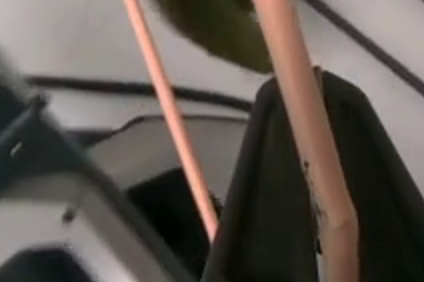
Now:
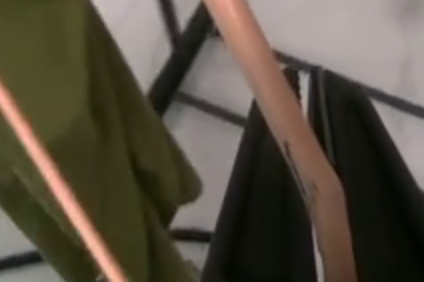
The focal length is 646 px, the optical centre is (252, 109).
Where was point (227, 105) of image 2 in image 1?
[330, 3]
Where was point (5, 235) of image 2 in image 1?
[98, 54]
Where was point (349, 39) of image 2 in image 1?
out of view
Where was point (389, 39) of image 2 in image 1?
out of view
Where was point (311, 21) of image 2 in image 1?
out of view
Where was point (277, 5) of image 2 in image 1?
out of view
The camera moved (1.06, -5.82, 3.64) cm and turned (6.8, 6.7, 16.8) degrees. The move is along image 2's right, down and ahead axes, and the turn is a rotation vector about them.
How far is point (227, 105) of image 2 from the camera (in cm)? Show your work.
In image 1: (330, 3)
Lens distortion: small
Corrected for the turn = (330, 3) rotated by (-6.8, -6.7, -16.8) degrees = (232, 73)
Parallax in y = 73 − 105 = -32 px
Pixels from centre = 73 − 109 = -36 px
Depth = (focal length × move down − pixels from centre × move ahead) ÷ parallax = (646 × (-5.82) − (-36) × 3.64) ÷ (-32) = (-3759.72 − (-131.04)) ÷ (-32) = -3628.68 ÷ (-32) = 113.4 cm
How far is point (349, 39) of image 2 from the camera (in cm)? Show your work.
In image 1: out of view, so can't triangulate
Estimated depth ≈ 121.2 cm
